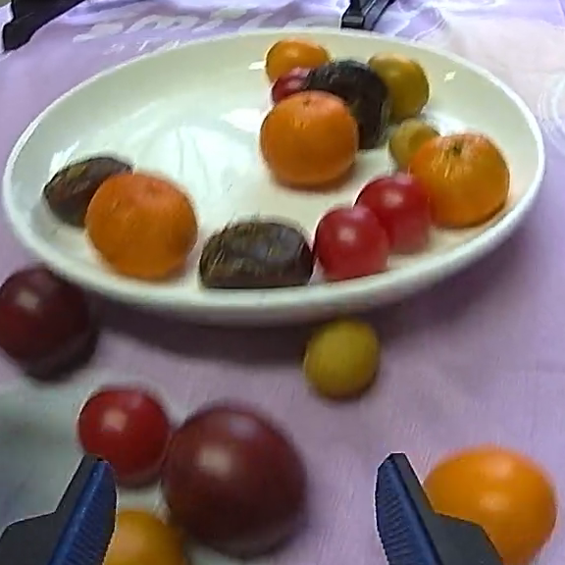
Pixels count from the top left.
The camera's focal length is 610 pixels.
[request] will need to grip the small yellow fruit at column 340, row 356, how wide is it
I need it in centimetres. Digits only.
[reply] 2.5
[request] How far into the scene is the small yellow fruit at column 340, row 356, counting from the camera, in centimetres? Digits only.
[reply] 19.1
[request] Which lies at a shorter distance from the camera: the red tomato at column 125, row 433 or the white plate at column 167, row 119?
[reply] red tomato
